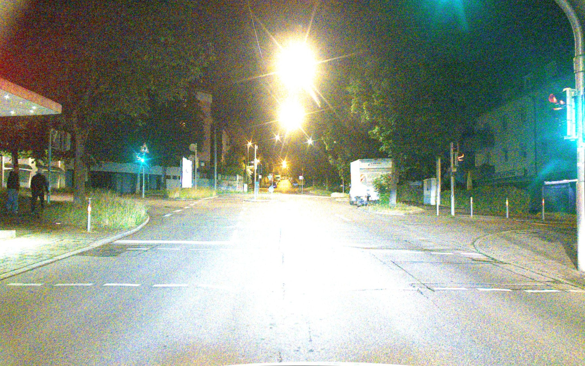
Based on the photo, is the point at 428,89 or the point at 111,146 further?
the point at 111,146

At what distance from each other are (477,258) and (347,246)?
9.88 feet

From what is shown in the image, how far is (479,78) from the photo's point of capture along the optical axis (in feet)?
88.7

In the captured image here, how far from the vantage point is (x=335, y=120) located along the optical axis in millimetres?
46237

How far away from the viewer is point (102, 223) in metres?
14.9

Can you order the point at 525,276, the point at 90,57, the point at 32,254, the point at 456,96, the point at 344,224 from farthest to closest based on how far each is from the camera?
the point at 456,96 > the point at 344,224 > the point at 90,57 > the point at 32,254 > the point at 525,276

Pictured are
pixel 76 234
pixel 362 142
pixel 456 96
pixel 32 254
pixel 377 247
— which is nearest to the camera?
pixel 32 254

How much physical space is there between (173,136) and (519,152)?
31.2 m

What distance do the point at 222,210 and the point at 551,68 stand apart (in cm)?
2664

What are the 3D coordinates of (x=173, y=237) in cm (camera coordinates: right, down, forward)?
(-347, 154, 1379)

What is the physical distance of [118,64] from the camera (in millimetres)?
18879

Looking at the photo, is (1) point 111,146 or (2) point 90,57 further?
(1) point 111,146

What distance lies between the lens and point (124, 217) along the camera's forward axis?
15.2 meters

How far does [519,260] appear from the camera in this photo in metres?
10.2

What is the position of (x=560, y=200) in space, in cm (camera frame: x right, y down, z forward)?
(1808, 132, 3383)

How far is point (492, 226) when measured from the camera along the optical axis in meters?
17.7

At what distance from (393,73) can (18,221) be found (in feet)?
62.2

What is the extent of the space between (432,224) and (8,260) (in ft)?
47.1

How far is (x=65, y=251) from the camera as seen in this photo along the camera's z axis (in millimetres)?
10315

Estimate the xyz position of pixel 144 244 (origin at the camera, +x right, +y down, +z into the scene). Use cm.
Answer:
(-377, 152, 1214)

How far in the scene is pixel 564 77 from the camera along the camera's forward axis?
33031mm

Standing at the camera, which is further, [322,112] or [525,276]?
[322,112]

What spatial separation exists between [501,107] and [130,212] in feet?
117
